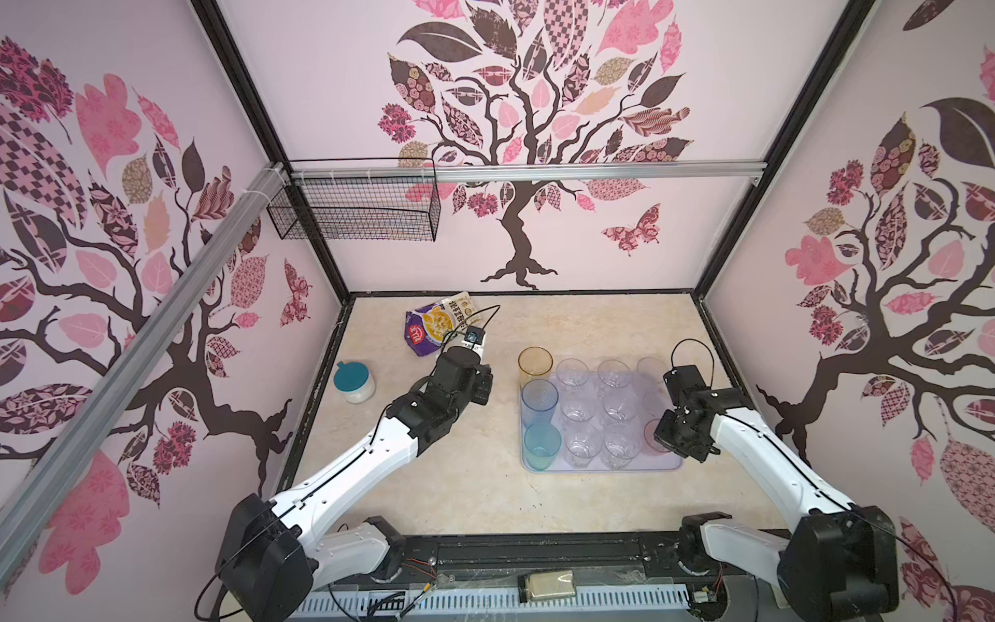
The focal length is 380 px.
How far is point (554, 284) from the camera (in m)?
1.24
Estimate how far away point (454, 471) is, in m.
0.88
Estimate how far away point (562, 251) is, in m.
1.18
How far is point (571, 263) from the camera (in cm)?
121.0
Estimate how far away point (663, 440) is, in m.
0.76
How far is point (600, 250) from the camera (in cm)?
116.9
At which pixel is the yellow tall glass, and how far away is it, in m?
(537, 363), 0.905 m
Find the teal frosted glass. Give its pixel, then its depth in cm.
(541, 441), 88.8 cm
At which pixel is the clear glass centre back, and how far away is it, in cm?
(622, 447), 89.3 cm
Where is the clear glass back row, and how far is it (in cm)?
(620, 406), 90.2 cm
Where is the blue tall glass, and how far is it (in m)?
(537, 405), 0.818 m
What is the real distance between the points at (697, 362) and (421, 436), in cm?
85.0
